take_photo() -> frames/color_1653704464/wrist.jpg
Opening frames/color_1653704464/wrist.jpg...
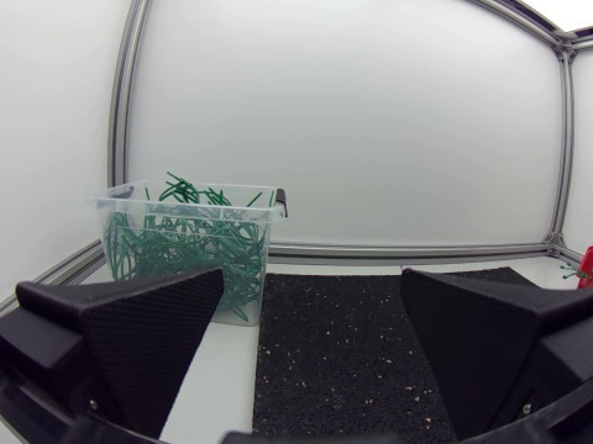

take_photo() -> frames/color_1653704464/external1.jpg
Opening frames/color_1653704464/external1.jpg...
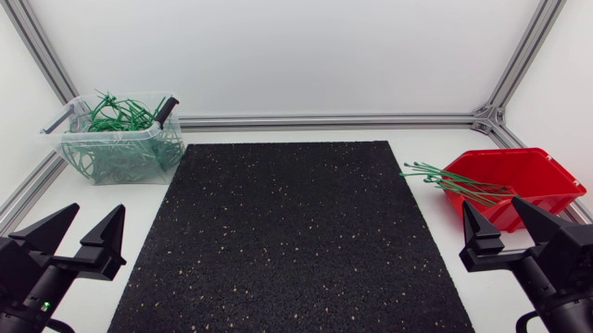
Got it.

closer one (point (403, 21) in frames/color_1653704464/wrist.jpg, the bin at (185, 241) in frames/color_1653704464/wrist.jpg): the bin at (185, 241) in frames/color_1653704464/wrist.jpg
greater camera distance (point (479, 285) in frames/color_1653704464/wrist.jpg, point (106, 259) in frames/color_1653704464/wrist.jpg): point (106, 259) in frames/color_1653704464/wrist.jpg
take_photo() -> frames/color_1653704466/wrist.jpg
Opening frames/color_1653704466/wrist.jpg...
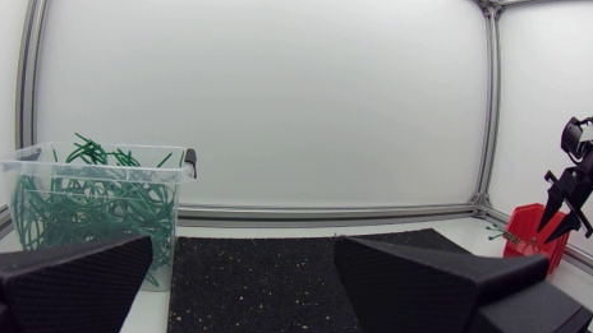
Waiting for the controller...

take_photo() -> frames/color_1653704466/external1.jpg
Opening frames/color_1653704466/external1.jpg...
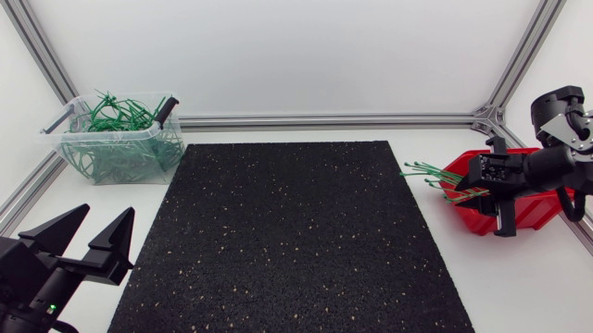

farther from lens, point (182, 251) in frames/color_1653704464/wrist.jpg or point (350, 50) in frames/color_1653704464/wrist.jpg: point (350, 50) in frames/color_1653704464/wrist.jpg
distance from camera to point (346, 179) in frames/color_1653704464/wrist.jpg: 618 mm
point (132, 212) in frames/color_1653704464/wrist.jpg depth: 306 mm
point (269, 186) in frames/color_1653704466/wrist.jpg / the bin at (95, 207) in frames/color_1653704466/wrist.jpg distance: 416 mm
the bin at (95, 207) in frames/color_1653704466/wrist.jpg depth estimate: 275 mm
